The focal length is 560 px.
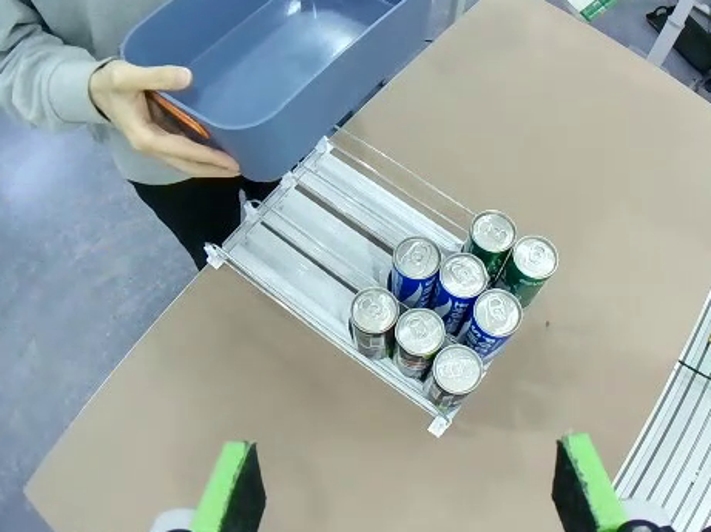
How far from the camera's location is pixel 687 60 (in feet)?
6.92

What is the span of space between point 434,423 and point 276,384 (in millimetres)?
198

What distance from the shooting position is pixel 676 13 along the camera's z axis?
1511 mm

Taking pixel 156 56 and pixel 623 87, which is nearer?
pixel 156 56

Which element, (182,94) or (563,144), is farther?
(563,144)

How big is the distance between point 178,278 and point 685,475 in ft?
4.86

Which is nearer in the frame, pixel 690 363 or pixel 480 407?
pixel 480 407

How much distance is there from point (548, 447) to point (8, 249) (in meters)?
1.89

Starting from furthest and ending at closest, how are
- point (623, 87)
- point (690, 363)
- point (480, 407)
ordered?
point (623, 87), point (690, 363), point (480, 407)

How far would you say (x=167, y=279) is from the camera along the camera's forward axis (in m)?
1.70

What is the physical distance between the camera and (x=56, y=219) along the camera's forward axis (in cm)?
179.1

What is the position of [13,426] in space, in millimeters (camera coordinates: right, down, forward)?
(-1108, 500, 1494)

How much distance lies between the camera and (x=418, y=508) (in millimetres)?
609

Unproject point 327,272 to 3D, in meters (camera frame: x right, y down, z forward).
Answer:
(-0.036, 0.008, 0.724)

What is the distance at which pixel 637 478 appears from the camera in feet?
2.39

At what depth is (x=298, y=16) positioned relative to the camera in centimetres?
60.3

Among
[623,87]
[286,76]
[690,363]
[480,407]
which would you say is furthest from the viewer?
[623,87]

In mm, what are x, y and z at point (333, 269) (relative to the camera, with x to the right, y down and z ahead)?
(-28, 4, 725)

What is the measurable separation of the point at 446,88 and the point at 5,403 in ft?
5.33

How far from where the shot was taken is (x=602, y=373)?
665mm

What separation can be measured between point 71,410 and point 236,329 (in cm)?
115.3

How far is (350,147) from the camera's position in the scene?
80.3cm

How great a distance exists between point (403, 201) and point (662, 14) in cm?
222.8
